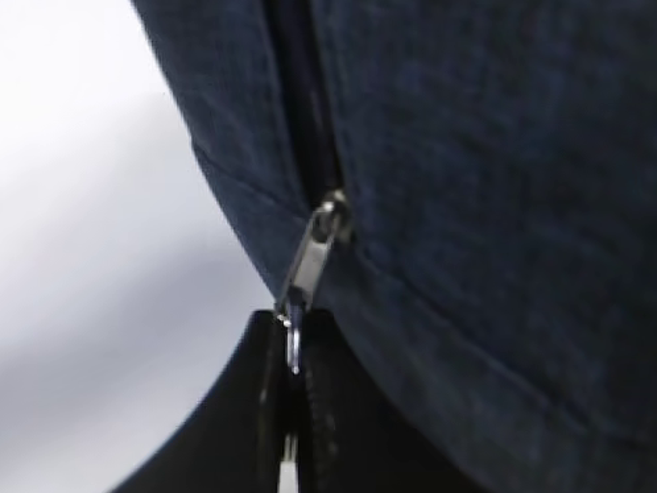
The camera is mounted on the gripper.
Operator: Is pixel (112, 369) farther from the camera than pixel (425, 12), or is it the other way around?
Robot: Pixel (112, 369).
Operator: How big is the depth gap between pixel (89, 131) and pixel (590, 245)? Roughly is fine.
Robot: 9 inches.
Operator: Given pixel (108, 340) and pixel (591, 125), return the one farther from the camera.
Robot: Pixel (108, 340).
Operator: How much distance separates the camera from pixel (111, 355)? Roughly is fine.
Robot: 9 inches.
